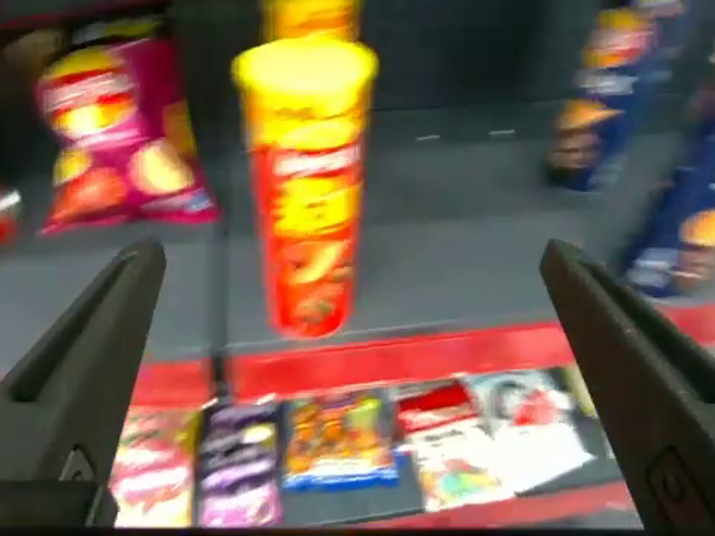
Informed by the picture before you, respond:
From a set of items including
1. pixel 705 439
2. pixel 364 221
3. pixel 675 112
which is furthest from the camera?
pixel 675 112

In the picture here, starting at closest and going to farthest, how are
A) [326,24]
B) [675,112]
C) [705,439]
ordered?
[705,439], [326,24], [675,112]

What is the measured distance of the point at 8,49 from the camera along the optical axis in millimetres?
459

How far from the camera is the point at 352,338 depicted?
1.238 ft

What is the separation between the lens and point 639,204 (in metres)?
0.53

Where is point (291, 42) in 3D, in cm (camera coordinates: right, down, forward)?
(-3.7, -12.5, 27.0)

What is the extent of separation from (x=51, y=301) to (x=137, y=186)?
0.13m

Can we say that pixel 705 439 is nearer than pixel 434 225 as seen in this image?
Yes

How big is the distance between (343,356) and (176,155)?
0.26 metres

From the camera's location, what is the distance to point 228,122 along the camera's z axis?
0.55 meters

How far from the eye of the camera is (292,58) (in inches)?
9.97

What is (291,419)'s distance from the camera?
73.2 centimetres

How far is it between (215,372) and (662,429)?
32.4 centimetres

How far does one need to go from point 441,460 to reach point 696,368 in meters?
0.68

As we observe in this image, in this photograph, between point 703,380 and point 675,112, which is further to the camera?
point 675,112

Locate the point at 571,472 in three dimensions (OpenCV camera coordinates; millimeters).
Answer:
(318, 307, 743)

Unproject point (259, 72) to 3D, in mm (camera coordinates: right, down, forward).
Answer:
(-51, -102, 251)

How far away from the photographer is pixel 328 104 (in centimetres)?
24.4

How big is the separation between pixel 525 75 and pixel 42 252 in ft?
1.82

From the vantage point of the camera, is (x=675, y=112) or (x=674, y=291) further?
(x=675, y=112)

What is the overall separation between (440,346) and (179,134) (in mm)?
319

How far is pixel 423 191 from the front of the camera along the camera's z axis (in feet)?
1.73

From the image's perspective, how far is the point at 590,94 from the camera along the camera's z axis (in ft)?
1.67
